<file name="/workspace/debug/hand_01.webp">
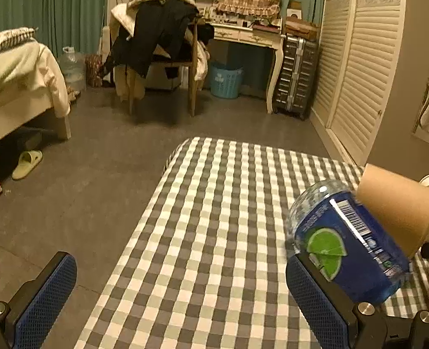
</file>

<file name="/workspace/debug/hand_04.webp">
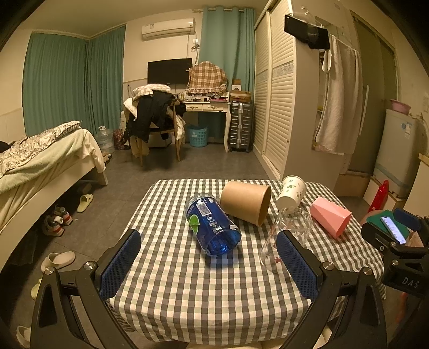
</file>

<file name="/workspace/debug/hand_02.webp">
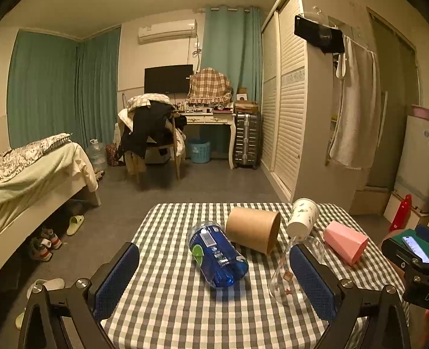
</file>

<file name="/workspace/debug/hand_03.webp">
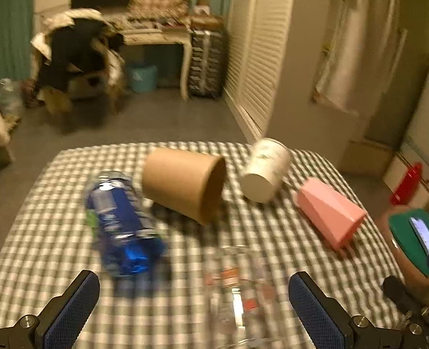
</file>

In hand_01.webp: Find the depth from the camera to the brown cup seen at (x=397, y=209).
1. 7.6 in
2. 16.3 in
1
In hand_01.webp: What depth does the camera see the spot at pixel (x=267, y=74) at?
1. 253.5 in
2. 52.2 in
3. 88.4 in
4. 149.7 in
3
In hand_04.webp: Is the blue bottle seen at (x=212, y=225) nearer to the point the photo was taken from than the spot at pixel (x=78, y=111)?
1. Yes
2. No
1
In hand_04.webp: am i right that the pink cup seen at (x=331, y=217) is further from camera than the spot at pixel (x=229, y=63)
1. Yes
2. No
2
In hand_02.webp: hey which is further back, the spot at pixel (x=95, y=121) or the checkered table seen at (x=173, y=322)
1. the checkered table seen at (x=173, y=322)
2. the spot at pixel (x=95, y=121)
2
